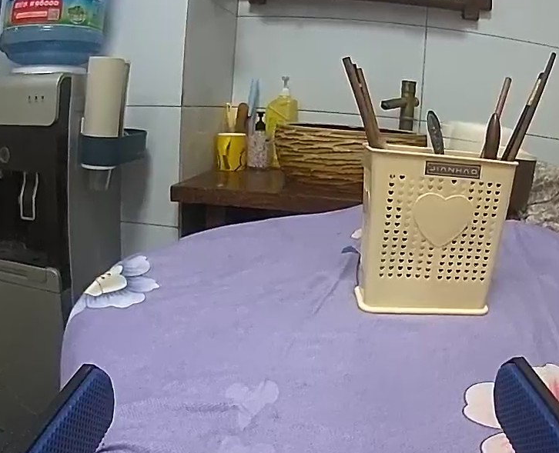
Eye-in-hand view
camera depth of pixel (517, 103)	1304 millimetres
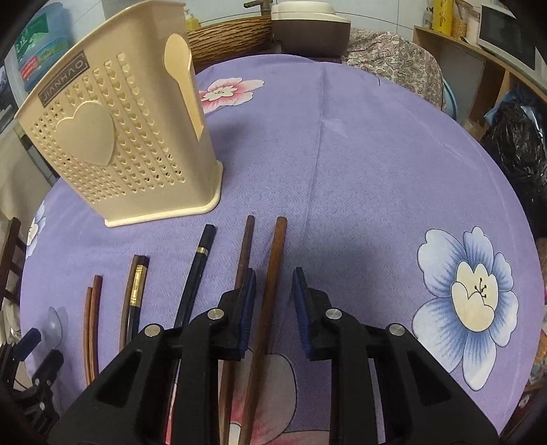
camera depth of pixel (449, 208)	142 millimetres
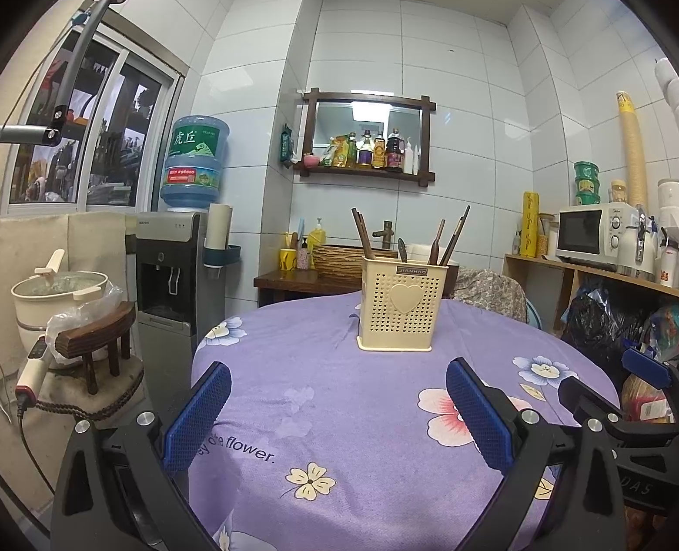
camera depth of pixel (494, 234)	1374 millimetres
